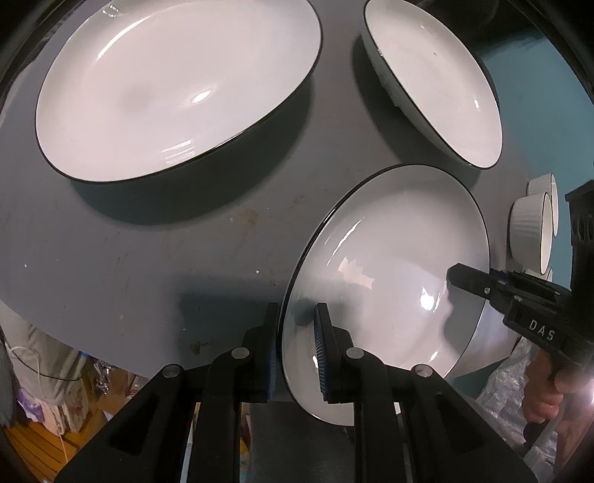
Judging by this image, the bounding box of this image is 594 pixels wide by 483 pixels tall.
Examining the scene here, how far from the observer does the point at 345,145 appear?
15.0 centimetres

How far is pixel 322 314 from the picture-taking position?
4.13 inches

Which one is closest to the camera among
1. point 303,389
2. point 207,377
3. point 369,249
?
point 207,377

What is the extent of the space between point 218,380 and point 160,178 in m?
0.121

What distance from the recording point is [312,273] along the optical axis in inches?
4.64

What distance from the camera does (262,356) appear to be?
3.05 inches

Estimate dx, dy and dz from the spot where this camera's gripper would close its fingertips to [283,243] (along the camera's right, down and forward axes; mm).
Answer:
(-8, -39, 17)

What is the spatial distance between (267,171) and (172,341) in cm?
13.3

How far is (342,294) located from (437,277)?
0.080 meters

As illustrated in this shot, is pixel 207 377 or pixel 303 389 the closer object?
pixel 207 377

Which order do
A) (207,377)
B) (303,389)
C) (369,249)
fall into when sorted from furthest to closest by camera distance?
(369,249) → (303,389) → (207,377)

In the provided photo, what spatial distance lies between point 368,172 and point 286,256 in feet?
0.286

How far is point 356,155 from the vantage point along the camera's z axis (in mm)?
153

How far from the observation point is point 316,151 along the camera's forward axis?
0.145 m

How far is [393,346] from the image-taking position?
0.142 meters

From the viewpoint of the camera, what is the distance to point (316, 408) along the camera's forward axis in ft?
0.359

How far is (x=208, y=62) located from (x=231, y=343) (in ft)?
0.668

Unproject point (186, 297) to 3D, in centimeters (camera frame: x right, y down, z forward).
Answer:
(-7.1, 3.0, 13.3)

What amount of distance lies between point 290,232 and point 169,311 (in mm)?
98

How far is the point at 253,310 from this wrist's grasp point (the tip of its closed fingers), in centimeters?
3.3

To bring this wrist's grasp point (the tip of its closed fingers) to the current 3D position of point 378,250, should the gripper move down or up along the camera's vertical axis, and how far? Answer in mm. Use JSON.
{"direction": "up", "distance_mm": 35}

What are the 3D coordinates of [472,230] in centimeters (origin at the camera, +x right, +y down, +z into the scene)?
(12.9, -1.4, 13.0)

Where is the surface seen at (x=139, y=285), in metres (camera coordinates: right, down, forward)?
(-0.103, 0.023, 0.123)

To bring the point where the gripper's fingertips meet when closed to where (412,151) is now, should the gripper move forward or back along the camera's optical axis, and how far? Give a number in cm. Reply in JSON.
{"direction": "forward", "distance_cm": 3.7}

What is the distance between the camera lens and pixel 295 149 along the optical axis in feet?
0.463

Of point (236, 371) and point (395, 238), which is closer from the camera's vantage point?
point (236, 371)
